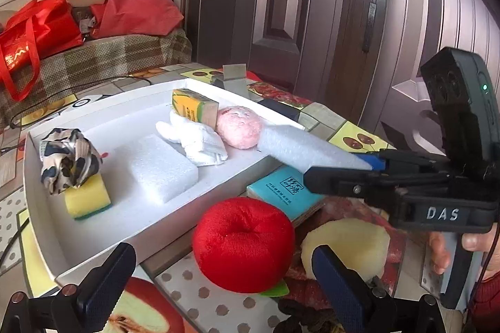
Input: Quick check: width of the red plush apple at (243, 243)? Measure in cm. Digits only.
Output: 6.3
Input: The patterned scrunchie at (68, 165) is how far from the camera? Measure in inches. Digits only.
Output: 5.4
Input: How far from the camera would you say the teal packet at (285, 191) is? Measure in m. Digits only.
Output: 0.179
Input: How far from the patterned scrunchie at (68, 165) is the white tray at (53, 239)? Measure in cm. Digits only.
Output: 6.4
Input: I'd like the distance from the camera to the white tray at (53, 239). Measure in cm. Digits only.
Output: 13.1
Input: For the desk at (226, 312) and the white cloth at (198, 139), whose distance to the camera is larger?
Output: white cloth
